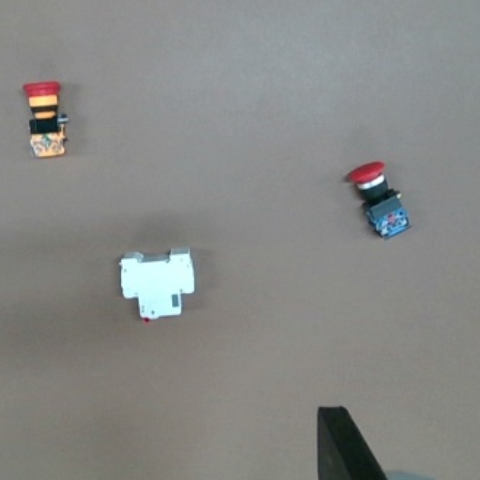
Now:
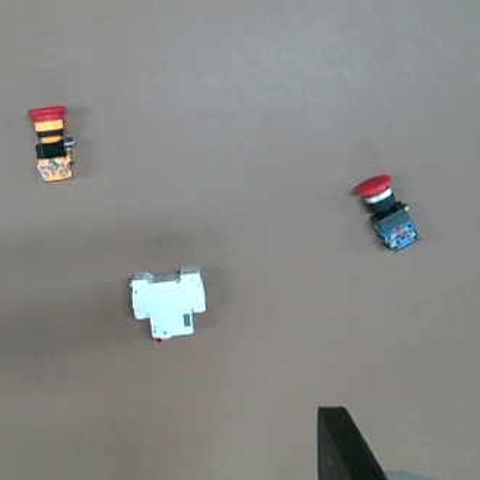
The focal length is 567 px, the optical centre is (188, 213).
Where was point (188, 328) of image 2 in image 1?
[176, 309]
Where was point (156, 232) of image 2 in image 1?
[148, 212]
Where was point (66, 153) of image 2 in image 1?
[59, 129]
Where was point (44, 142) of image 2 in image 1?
[38, 117]
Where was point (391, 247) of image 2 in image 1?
[382, 234]
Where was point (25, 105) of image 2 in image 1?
[20, 80]
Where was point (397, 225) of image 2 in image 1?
[389, 212]
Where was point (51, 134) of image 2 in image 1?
[45, 110]
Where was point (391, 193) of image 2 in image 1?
[384, 180]
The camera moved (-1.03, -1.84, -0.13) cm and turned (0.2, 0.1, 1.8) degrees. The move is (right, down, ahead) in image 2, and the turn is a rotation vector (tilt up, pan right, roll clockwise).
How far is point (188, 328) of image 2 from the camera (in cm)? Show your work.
Same point in image 1: (176, 309)
Lens distortion: small
Corrected for the turn = (176, 309) rotated by (-0.2, -0.1, -1.8) degrees = (178, 311)
Shift in y = 311 - 328 = -17 px
Pixels from centre = 311 - 213 = 98 px
Depth = (focal length × move down - pixels from centre × move ahead) / shift = (567 × (-1.84) - 98 × (-0.13)) / (-17) = (-1043.28 - (-12.74)) / (-17) = -1030.54 / (-17) = 60.6 cm
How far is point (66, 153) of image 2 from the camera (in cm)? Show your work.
Same point in image 1: (59, 129)
Lens distortion: small
Corrected for the turn = (59, 129) rotated by (-0.2, -0.1, -1.8) degrees = (55, 135)
Shift in y = 135 - 153 = -18 px
Pixels from centre = 135 - 213 = -78 px
Depth = (focal length × move down - pixels from centre × move ahead) / shift = (567 × (-1.84) - (-78) × (-0.13)) / (-18) = (-1043.28 - 10.14) / (-18) = -1053.42 / (-18) = 58.5 cm
